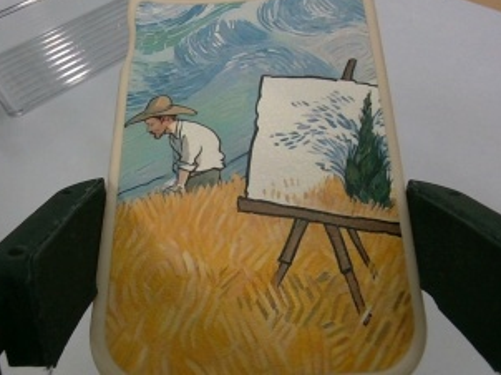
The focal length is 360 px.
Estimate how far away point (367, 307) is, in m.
0.077
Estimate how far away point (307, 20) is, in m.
0.100
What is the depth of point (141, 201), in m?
0.087
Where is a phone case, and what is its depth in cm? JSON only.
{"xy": [261, 226], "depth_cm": 8.3}
